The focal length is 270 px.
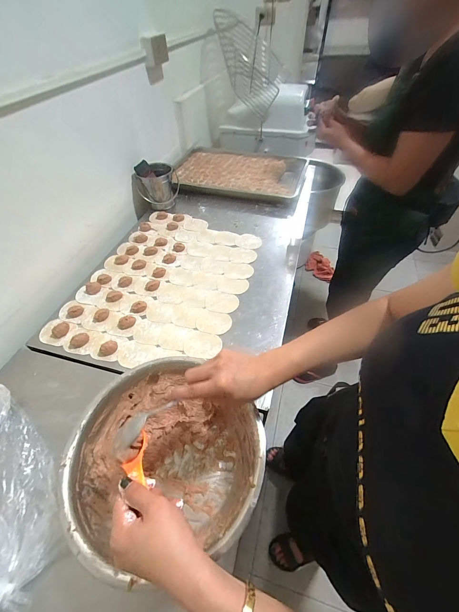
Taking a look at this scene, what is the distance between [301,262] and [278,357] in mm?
1805

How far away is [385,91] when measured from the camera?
207.2cm

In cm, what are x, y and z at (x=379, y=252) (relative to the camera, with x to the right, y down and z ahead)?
(55.0, -19.6, 97.5)

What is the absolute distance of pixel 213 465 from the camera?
1.564 ft

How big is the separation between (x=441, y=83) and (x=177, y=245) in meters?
0.79

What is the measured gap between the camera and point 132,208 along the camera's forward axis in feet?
3.46

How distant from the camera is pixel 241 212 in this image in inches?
40.70

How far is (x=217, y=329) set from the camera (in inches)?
26.33

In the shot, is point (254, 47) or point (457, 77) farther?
point (254, 47)

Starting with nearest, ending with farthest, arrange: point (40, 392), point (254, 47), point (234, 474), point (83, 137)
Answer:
1. point (234, 474)
2. point (40, 392)
3. point (83, 137)
4. point (254, 47)

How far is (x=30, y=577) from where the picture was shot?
1.231 feet

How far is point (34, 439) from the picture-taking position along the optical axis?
494 millimetres

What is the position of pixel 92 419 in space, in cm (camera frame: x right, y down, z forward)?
(-22.2, 18.3, 43.1)

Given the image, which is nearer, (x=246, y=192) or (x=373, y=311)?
(x=373, y=311)

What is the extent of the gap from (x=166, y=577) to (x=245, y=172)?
1.27m

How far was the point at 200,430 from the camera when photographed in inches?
19.86

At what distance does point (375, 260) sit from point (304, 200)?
14.13 inches

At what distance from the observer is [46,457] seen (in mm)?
487

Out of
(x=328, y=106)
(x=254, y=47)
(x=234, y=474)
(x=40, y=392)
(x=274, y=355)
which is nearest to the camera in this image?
(x=274, y=355)

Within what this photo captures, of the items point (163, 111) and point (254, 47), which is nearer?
point (163, 111)

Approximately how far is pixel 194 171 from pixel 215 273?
0.69 meters

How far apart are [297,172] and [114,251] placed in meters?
0.88

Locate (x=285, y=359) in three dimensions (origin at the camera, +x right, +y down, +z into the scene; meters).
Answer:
(0.078, 0.073, 0.368)
